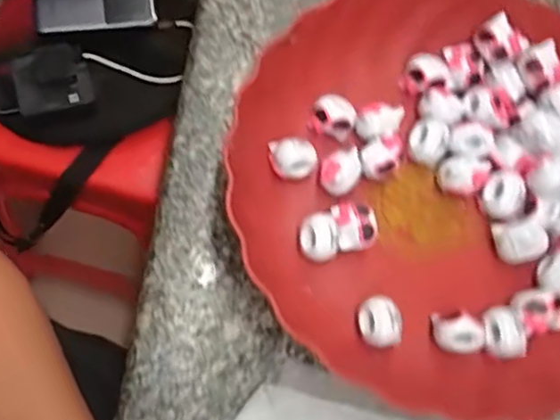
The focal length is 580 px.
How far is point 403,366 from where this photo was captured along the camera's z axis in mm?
330

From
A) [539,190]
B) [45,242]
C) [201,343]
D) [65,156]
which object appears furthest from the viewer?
[45,242]

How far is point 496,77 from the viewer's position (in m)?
0.38

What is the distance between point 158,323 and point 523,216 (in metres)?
0.22

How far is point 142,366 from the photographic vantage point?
1.014ft

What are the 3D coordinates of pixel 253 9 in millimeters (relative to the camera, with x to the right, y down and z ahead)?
(-19, -133, 391)

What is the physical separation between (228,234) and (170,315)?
0.06 meters

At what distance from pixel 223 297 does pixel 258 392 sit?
0.180 feet

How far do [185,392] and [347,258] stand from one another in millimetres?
121

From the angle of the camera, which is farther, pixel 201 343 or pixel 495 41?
pixel 495 41

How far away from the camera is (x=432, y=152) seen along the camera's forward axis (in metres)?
0.36

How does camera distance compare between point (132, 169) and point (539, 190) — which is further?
point (132, 169)

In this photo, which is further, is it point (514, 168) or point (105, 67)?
point (105, 67)

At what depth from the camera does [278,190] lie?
0.35 meters

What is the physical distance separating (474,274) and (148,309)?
7.41 inches

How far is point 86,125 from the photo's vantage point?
605 mm

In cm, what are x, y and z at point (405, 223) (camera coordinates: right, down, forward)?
(7.2, 0.8, 36.3)

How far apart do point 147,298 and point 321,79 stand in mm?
169

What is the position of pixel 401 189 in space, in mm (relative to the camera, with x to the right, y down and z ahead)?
(70, -12, 368)

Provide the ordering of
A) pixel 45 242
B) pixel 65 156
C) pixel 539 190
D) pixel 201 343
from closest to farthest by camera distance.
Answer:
pixel 201 343, pixel 539 190, pixel 65 156, pixel 45 242

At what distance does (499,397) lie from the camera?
329 mm

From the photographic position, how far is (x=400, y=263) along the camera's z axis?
1.165 feet

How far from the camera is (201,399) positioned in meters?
0.31
